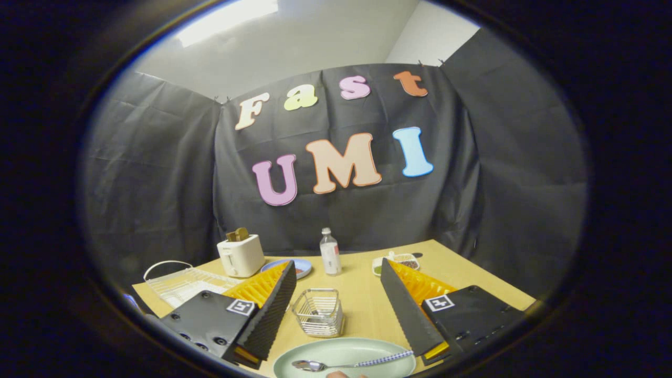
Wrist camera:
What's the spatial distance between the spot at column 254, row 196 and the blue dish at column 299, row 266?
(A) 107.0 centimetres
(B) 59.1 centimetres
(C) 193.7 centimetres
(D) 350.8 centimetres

B

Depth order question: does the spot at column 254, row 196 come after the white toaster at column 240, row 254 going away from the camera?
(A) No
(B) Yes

B

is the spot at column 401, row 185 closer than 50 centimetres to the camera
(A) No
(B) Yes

A

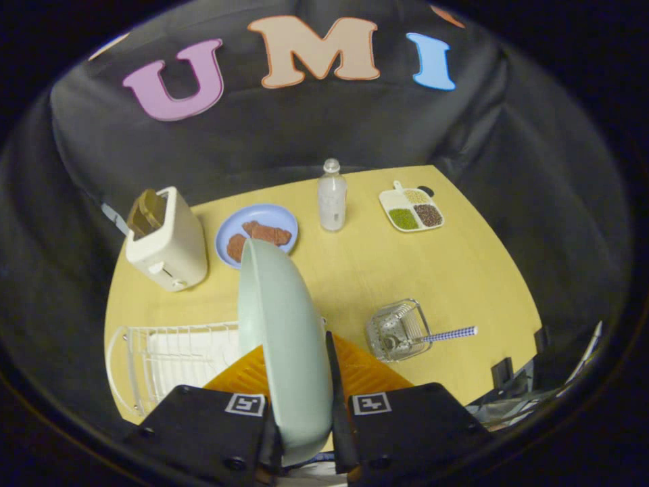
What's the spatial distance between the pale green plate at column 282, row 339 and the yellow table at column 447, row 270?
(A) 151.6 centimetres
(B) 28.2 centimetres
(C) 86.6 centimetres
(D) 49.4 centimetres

D

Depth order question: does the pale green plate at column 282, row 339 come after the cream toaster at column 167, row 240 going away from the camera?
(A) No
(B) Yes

A

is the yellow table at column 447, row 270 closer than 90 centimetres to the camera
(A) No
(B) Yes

B

